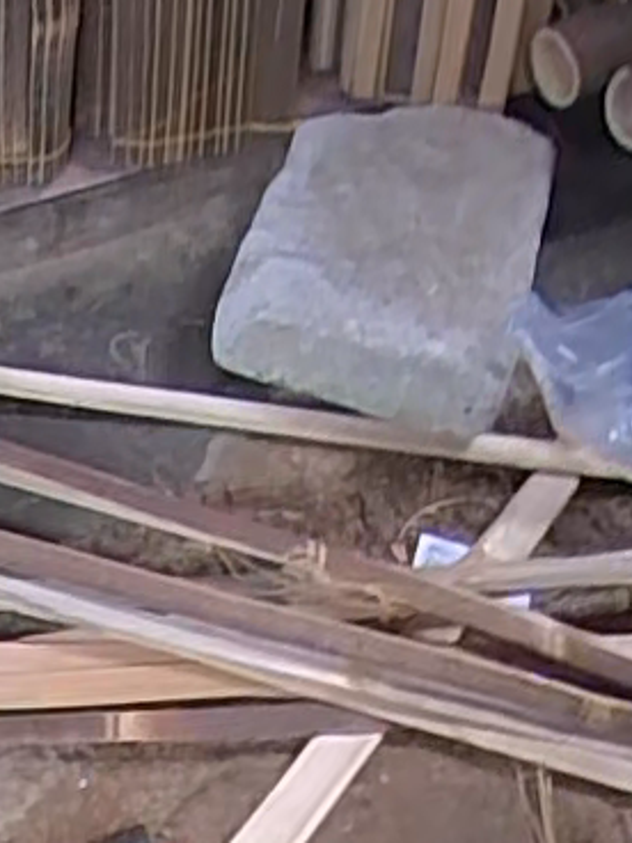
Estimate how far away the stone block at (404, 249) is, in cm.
95.2
